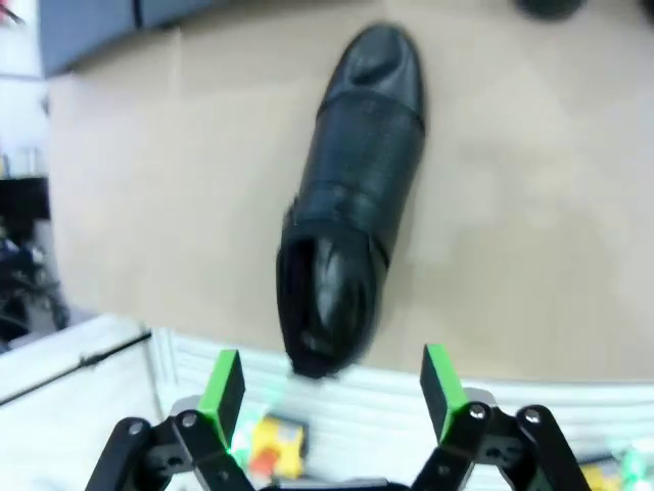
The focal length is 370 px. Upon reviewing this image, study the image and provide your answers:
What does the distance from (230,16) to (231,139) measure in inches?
5.05

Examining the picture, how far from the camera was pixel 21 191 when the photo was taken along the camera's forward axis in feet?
3.865

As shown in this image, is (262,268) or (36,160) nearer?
(262,268)

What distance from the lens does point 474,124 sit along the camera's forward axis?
257 mm

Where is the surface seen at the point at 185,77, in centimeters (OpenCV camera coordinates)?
(-14.8, -18.3, 33.8)

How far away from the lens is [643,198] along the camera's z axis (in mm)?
215

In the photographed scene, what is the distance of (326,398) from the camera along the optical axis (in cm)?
52.2

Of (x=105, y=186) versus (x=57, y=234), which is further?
(x=57, y=234)

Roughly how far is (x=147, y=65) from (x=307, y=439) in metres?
0.581

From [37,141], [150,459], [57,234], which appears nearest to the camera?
[150,459]

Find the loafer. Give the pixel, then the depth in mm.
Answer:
[353, 195], 224 mm

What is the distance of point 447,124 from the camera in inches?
10.41

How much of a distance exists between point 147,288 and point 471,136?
0.390m

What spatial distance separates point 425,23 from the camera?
25.0 centimetres

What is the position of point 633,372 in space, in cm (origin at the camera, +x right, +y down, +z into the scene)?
(27.6, 10.8, 24.0)

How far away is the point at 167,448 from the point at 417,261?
246 mm

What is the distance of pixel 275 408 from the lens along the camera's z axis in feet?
1.845

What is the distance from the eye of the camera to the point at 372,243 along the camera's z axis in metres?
0.223
